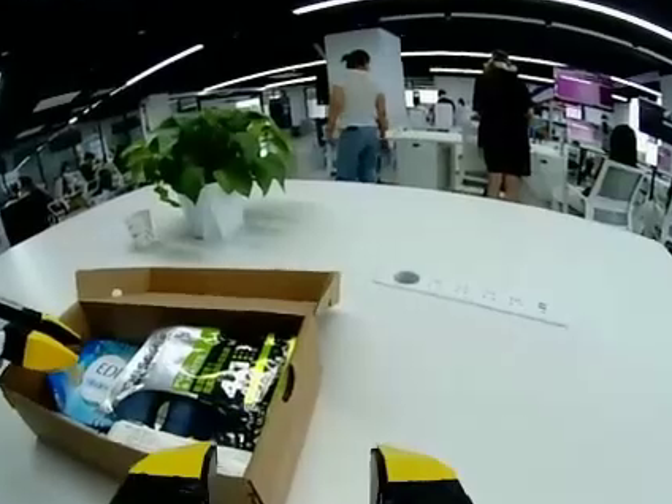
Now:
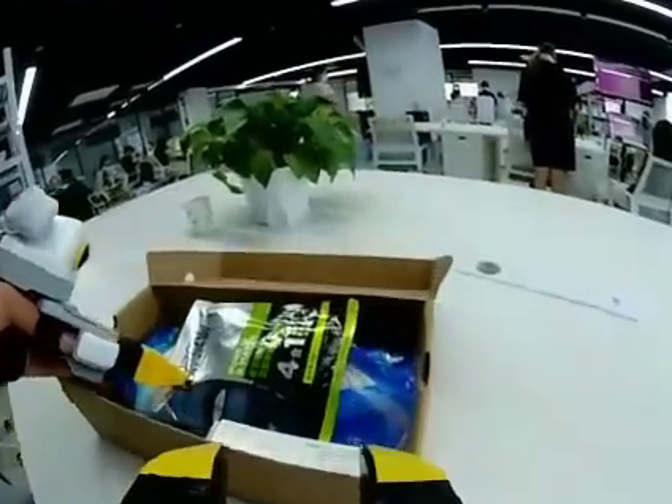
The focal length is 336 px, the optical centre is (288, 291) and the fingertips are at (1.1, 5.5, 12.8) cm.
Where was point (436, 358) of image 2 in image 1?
[335, 369]
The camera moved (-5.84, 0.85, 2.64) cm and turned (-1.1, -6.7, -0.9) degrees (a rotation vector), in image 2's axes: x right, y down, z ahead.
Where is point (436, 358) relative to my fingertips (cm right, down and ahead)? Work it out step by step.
In image 1: (335, 369)
Lens distortion: too large to triangulate
Estimated depth: about 30.7 cm
Right of the camera: about 14.7 cm
Down from the camera: about 6.7 cm
From the fingertips = (right, down, depth) - fingertips = (14.7, 6.7, 30.7) - (1.1, 5.5, 12.8) = (13.6, 1.2, 17.9) cm
Is that point where the fingertips would close? no
